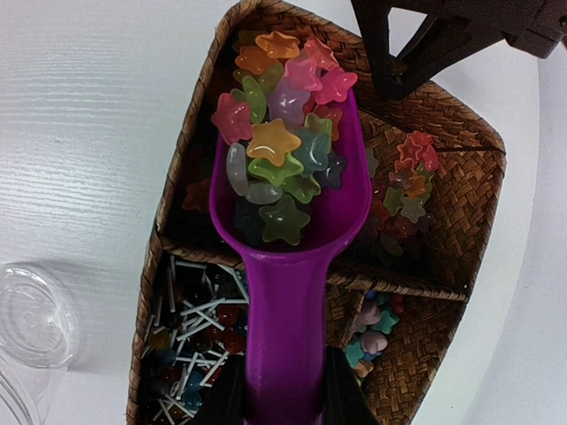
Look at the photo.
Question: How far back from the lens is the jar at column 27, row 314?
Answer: around 15.7 centimeters

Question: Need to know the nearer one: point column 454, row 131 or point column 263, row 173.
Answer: point column 263, row 173

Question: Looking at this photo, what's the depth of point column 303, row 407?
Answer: around 7.1 centimeters

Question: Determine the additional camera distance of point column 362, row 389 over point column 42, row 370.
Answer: around 6.2 centimeters

